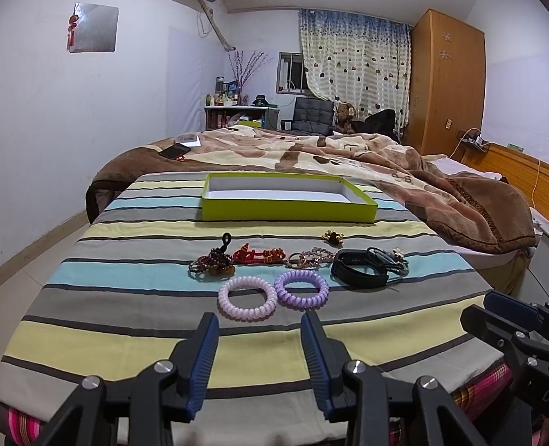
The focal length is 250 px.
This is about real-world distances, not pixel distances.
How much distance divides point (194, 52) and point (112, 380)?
280.5cm

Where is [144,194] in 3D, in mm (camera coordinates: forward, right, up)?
(442, -251, 61)

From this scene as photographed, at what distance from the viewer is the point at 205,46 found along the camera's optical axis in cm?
220.3

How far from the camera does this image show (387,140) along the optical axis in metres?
1.517

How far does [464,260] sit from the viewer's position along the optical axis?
1.077 feet

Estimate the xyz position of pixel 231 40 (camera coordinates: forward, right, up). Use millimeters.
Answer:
(2558, -491, 2350)

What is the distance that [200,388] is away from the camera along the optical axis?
0.069 m

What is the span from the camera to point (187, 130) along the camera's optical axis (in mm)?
2362

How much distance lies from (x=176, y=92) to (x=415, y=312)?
2489 mm

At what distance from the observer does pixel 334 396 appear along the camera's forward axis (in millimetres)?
64

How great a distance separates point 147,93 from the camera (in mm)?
1678

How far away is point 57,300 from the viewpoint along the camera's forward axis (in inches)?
6.83

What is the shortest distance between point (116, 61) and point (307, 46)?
2.056 m

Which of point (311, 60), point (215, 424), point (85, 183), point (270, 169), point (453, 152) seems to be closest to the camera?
point (215, 424)

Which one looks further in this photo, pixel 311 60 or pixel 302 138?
pixel 311 60

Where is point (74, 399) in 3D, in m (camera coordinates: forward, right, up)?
(0.043, -0.061, -0.052)

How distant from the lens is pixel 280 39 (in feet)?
8.030

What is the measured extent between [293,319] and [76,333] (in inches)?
7.47

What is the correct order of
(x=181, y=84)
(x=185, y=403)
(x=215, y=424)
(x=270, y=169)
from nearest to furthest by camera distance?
(x=185, y=403) → (x=215, y=424) → (x=270, y=169) → (x=181, y=84)

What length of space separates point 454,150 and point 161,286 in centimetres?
233.6

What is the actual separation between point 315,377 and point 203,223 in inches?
11.85

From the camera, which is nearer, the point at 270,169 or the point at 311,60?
the point at 270,169

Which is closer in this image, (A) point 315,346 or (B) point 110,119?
(A) point 315,346
